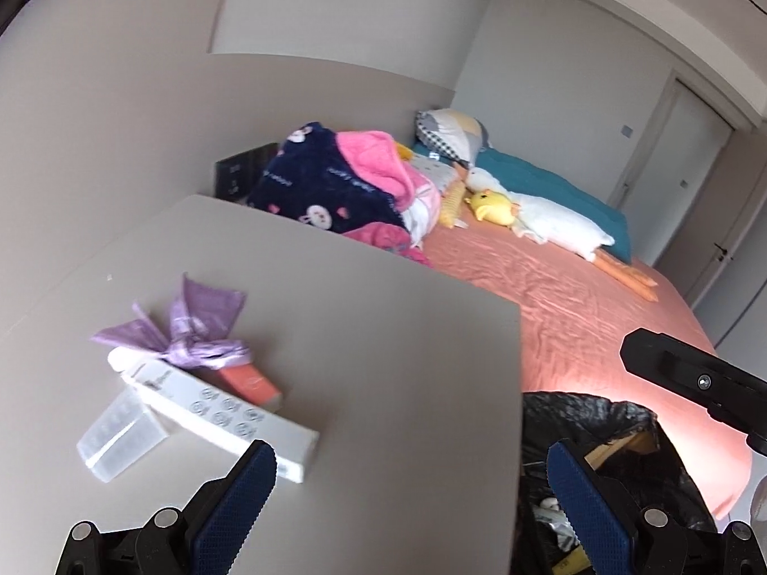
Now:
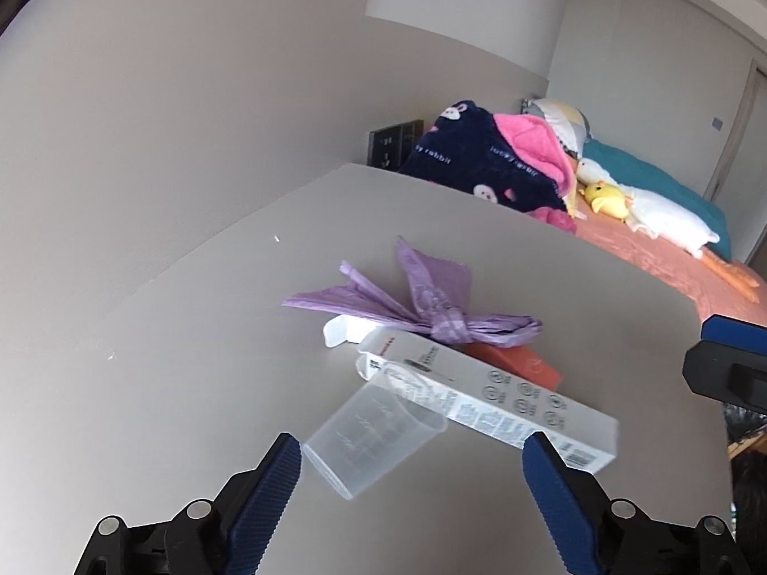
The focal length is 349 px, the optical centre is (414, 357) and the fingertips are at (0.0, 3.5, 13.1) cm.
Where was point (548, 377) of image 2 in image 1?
[262, 393]
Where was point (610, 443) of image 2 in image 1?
[300, 454]
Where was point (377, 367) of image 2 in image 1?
[132, 387]
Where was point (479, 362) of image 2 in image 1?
[198, 382]
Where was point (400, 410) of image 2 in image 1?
[138, 421]
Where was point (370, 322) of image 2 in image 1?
[135, 352]
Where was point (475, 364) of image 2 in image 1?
[194, 383]
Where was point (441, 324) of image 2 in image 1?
[172, 352]
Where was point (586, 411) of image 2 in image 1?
[281, 423]
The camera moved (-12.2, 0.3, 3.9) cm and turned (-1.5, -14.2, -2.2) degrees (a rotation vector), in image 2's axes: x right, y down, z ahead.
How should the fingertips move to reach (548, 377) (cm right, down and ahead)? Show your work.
In image 1: (262, 393)
Lens distortion: too large to triangulate
Estimated depth: about 19.2 cm
Right of the camera: about 7.8 cm
Down from the camera: about 1.2 cm
Offset = (right, down, depth) - fingertips = (7.8, 1.2, 19.2) - (0.0, 3.5, 13.1) = (7.8, -2.3, 6.1) cm
Between the fingers? no
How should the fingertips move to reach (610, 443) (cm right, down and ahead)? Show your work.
In image 1: (300, 454)
Lens distortion: too large to triangulate
Estimated depth: about 15.7 cm
Right of the camera: about 10.3 cm
Down from the camera: about 4.5 cm
Offset = (right, down, depth) - fingertips = (10.3, 4.5, 15.7) - (0.0, 3.5, 13.1) = (10.3, 1.0, 2.6) cm
Between the fingers? no
